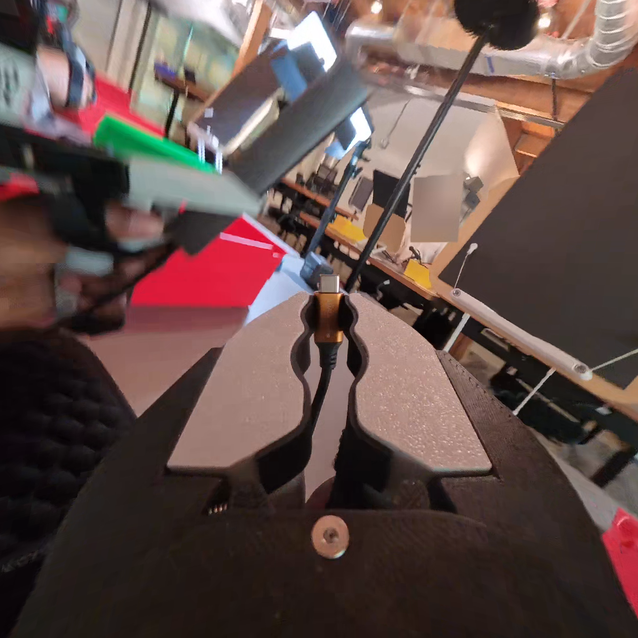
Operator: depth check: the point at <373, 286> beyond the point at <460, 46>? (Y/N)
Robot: N.
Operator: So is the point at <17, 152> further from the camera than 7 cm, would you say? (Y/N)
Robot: Y.
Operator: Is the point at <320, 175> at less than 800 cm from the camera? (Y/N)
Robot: Y.
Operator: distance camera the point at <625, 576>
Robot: Depth: 18.9 cm.
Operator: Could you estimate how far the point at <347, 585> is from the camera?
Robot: Roughly 4.5 cm.
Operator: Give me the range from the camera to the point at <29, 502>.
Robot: About 14.8 cm from the camera.
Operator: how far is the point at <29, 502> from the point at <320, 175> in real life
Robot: ~396.1 cm
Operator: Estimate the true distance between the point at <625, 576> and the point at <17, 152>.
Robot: About 38.5 cm, straight-line.
